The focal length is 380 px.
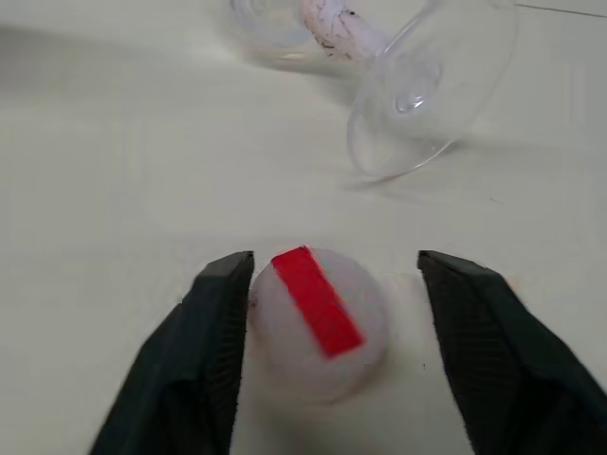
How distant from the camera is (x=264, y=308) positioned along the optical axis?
0.097 meters

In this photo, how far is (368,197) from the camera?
0.465ft

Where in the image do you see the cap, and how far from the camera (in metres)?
(321, 323), 0.089 metres

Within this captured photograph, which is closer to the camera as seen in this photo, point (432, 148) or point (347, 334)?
point (347, 334)

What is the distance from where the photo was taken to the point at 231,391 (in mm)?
71

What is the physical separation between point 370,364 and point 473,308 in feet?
0.092

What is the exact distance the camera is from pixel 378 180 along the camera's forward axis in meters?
0.149

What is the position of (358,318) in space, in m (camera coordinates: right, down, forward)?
(0.015, 0.022, 0.091)

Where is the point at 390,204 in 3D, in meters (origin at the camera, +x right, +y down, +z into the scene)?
(0.034, -0.009, 0.140)

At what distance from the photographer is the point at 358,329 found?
0.291 feet

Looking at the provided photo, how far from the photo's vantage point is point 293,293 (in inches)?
3.70

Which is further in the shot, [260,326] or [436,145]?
[436,145]

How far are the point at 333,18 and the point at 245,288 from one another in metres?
0.142

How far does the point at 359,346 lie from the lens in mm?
87

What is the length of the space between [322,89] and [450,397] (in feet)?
0.479

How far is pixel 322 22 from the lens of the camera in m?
0.174

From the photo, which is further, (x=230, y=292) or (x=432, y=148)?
(x=432, y=148)

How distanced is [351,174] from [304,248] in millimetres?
55
